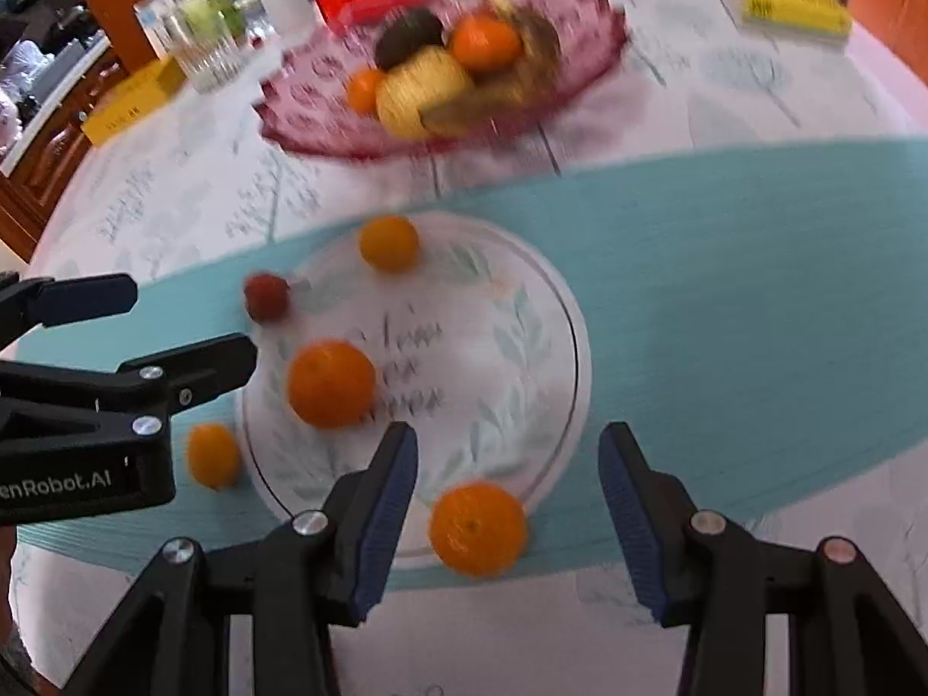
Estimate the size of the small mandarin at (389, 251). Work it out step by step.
Real size ≈ 3.3 cm
Edge pixels: (389, 215), (389, 272)
Size in the image = 272 − 215 = 57 px
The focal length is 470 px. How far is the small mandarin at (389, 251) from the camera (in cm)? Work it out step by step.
Depth = focal length × real size ÷ size in the image = 470 × 3.3 ÷ 57 = 27.2 cm
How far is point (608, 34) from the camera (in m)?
0.280
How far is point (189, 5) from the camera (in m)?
0.431
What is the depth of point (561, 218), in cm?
27.7
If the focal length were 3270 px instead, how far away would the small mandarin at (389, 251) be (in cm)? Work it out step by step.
Depth = focal length × real size ÷ size in the image = 3270 × 3.3 ÷ 57 = 189.3 cm
